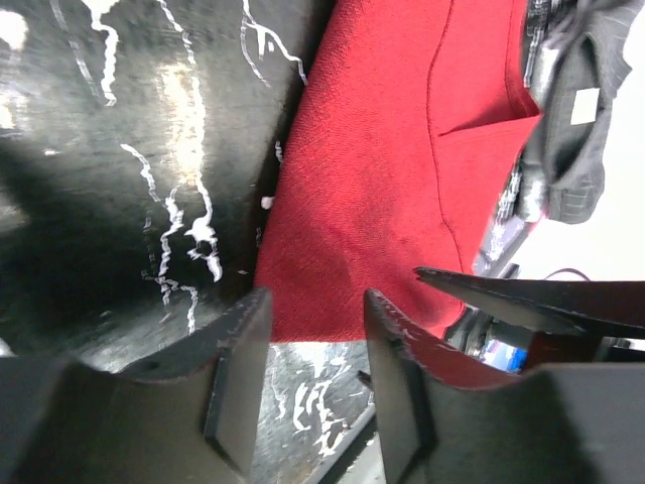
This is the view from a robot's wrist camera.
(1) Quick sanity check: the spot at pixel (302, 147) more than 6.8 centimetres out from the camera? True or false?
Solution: true
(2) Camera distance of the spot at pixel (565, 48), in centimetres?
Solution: I'd estimate 36.4 centimetres.
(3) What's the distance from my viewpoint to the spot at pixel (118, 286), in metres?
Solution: I'd estimate 0.118 metres.
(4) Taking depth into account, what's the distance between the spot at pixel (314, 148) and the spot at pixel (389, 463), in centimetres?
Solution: Best guess: 11.1 centimetres.
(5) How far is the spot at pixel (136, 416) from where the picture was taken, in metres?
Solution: 0.042 metres.
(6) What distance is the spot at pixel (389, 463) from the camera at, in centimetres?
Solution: Roughly 9.2 centimetres.
